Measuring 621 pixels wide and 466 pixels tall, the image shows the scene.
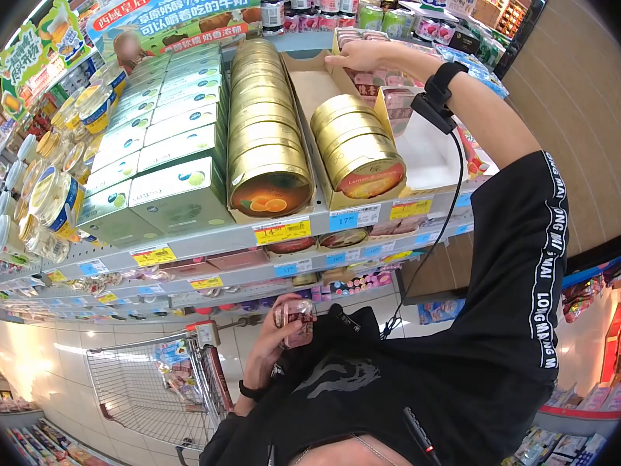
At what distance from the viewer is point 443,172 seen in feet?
1.157

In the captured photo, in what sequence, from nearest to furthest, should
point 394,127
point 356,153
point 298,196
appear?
1. point 356,153
2. point 298,196
3. point 394,127

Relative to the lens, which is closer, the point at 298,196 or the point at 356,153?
the point at 356,153

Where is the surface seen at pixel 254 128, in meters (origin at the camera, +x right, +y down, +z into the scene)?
(-0.070, -0.132, 0.274)

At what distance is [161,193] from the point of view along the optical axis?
20.9cm

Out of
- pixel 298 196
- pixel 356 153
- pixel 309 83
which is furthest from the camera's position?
pixel 309 83

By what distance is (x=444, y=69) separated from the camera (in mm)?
192

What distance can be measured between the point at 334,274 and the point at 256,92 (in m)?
0.815

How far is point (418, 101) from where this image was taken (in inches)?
10.49

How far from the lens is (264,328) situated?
432 mm

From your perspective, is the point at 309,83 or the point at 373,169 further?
the point at 309,83

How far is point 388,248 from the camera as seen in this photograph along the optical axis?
1.833ft

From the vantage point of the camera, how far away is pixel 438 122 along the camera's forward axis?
0.872ft

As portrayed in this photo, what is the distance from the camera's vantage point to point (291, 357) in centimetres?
53.7

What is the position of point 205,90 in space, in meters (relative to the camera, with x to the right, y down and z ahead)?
(-0.151, -0.206, 0.273)

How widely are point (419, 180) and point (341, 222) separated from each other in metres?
0.142

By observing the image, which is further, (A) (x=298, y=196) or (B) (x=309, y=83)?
(B) (x=309, y=83)

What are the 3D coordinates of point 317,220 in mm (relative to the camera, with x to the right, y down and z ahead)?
(10, -18, 339)

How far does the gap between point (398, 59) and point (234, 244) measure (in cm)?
34.9

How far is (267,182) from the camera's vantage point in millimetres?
246

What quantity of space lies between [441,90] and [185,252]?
418 mm

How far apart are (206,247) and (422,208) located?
0.354 metres

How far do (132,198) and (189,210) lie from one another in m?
0.073
